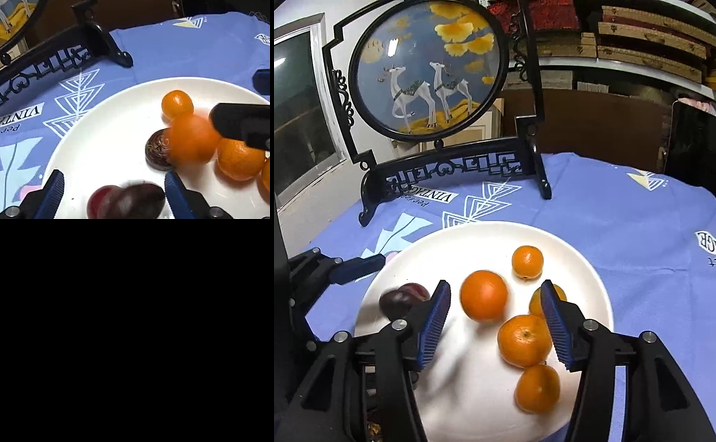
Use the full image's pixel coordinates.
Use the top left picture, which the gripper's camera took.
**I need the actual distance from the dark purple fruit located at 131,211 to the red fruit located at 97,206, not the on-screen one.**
approx. 3.1 centimetres

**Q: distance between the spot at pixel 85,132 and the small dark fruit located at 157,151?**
approx. 8.4 centimetres

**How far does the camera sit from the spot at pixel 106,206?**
approx. 11.7 centimetres

